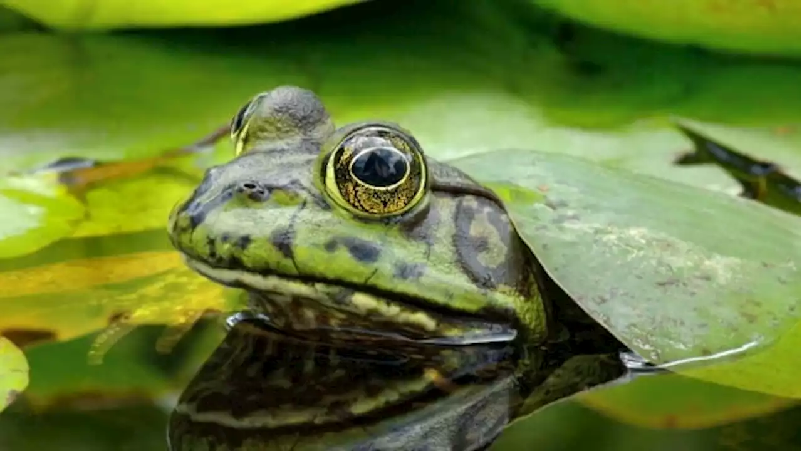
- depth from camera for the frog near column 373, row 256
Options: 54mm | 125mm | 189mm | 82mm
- 189mm
